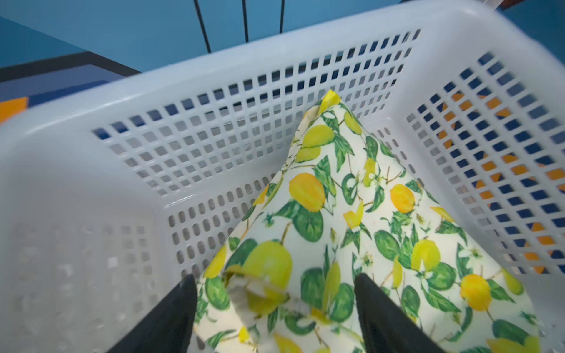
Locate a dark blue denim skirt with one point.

Can't see any dark blue denim skirt

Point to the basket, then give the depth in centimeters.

(x=275, y=91), 15 cm

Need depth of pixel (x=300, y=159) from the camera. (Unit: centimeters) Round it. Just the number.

13

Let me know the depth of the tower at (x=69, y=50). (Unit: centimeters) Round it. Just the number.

No tower in view

